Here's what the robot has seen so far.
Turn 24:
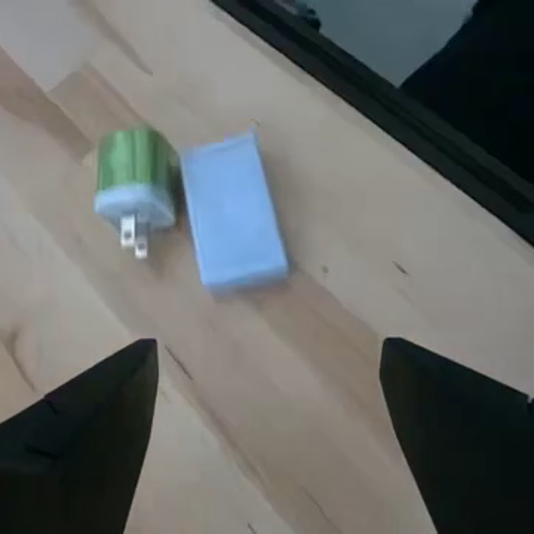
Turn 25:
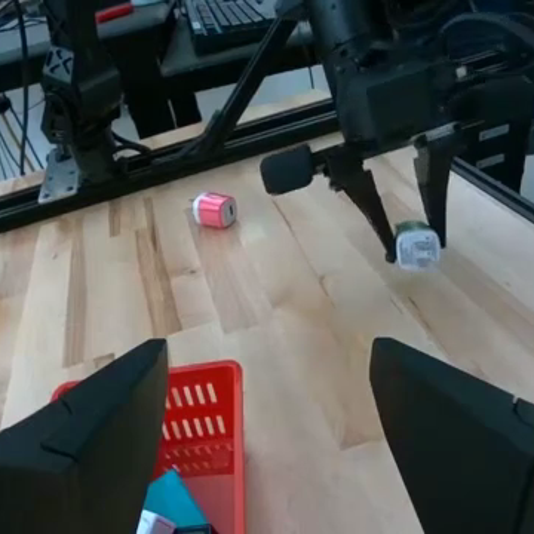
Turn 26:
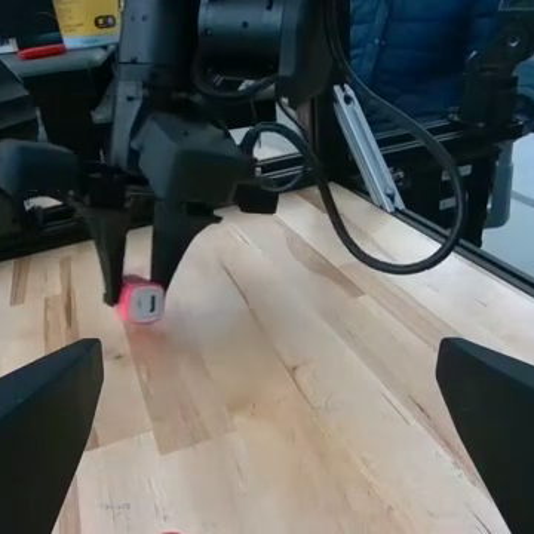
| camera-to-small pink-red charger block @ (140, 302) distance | 13.2 in |
